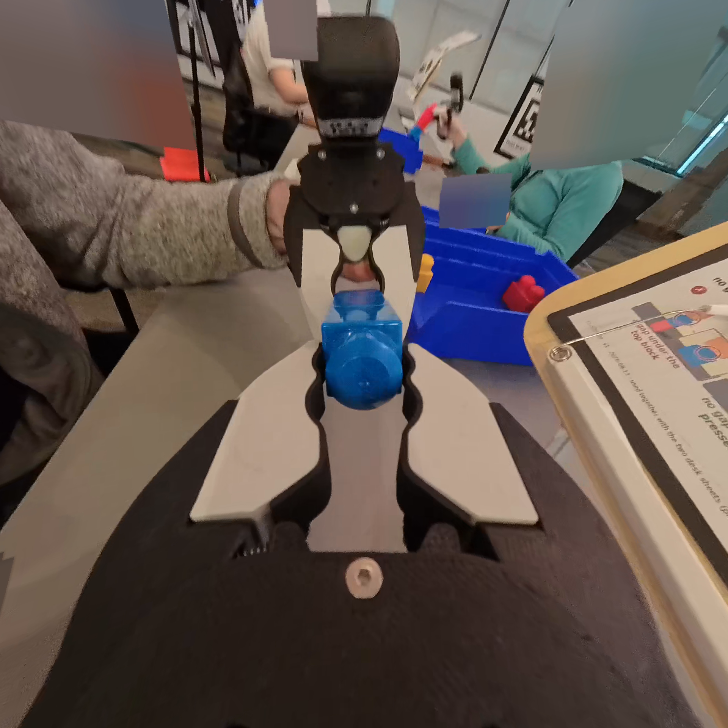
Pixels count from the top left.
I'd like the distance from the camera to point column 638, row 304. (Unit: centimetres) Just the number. 20.0
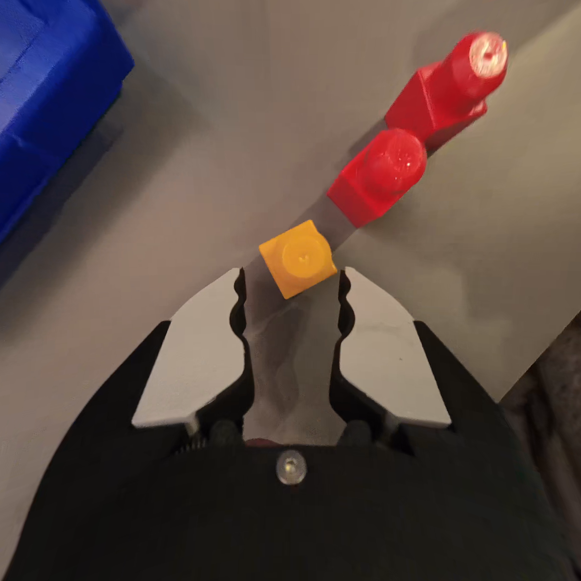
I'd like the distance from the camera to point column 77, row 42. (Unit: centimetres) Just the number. 10.3
